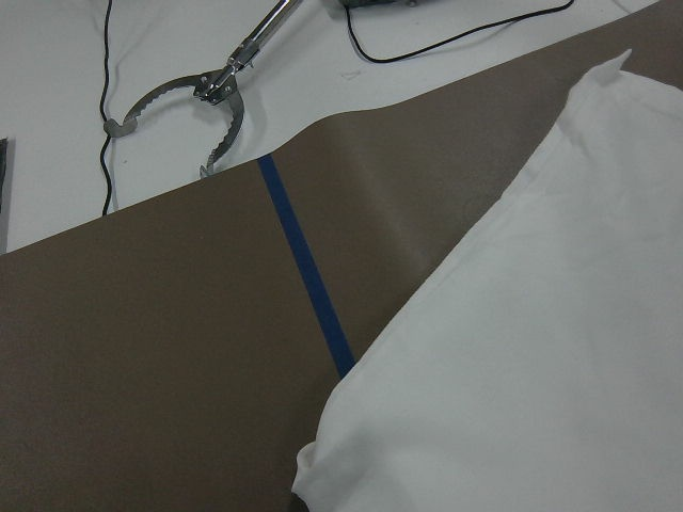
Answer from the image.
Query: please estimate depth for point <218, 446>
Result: 24.2cm
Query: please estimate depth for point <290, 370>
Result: 25.7cm
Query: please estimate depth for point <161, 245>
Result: 31.2cm
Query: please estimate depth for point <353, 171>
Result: 32.0cm
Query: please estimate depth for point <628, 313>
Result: 24.4cm
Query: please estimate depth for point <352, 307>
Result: 27.0cm
